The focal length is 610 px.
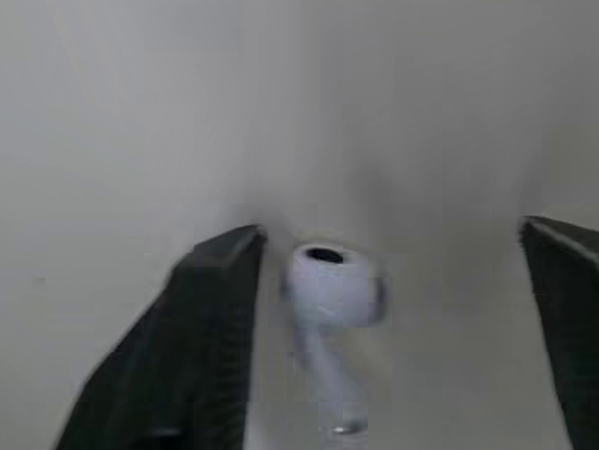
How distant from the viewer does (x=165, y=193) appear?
0.335ft

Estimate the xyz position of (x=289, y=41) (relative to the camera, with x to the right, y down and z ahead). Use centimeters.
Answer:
(-0.2, -2.8, 9.0)

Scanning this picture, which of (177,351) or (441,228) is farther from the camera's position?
(441,228)

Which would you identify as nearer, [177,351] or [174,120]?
[177,351]

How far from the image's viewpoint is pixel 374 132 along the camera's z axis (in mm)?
95

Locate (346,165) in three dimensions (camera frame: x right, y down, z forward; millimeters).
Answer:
(8, -10, 97)

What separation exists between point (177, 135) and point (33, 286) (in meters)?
0.04

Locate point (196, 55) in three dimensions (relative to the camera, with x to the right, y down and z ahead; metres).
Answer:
(-0.016, -0.026, 0.092)

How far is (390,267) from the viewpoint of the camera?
0.337 feet

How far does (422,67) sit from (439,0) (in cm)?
1.0

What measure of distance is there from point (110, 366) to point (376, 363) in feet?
0.16

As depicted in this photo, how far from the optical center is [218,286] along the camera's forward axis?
3.15 inches

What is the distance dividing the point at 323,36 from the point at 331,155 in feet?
0.06

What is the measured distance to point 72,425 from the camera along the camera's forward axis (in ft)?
0.23

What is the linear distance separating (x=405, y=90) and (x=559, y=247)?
32 mm

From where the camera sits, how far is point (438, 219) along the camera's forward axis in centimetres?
9.9

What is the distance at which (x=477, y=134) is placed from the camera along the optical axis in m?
0.09

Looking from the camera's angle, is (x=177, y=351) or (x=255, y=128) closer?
(x=177, y=351)

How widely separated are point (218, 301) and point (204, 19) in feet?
0.14

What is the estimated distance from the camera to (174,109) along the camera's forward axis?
0.10 meters

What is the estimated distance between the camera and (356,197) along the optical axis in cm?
9.9
